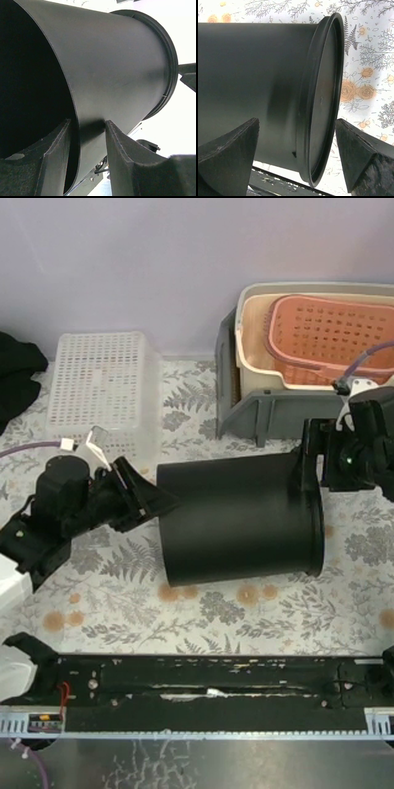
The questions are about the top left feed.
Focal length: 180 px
How far left or right of the fingertips is the container at column 113, row 61 in cm? A rough figure will do. Use a full sentence. Answer: The side offset from the fingertips to the container at column 113, row 61 works out to 2 centimetres to the right.
what's the forward distance to the container at column 113, row 61 from the fingertips along the gripper's axis
Answer in cm. A rough figure will do. Use a full sentence. Answer: The approach depth from the fingertips to the container at column 113, row 61 is about 4 centimetres.
